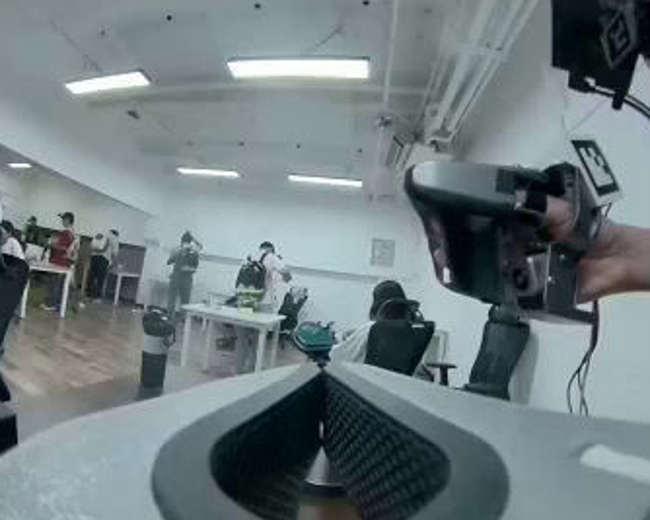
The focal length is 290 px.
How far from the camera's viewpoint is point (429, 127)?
3.110 meters

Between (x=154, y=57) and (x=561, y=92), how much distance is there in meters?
4.499

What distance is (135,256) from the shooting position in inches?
223.29

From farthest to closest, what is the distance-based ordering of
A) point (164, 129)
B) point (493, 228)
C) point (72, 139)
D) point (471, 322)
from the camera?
point (164, 129) > point (72, 139) > point (471, 322) > point (493, 228)

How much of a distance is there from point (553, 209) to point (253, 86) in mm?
4095

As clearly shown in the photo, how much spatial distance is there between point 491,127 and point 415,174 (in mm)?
3271

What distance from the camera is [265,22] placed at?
2536 millimetres

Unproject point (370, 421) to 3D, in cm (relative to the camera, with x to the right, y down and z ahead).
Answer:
(1.4, 5.0, 8.6)

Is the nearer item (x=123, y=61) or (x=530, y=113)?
(x=530, y=113)

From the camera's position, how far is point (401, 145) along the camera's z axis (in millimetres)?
3528

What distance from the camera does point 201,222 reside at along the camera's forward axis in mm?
5705

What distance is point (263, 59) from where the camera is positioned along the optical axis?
6.965ft

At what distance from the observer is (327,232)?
5686 millimetres

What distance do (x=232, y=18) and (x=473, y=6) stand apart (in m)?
2.452

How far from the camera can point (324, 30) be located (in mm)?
2596

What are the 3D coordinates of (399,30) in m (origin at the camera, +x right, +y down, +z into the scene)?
(0.769, -2.303, 2.396)

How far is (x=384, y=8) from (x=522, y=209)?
125.99 inches

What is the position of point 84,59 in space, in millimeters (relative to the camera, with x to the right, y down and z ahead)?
(-3471, -2756, 2906)

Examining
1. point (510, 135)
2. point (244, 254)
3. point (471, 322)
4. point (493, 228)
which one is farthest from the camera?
point (244, 254)

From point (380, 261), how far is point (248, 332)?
10.351ft

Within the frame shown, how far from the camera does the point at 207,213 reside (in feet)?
18.769

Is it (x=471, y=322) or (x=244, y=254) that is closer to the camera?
(x=471, y=322)

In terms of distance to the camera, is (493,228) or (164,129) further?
(164,129)
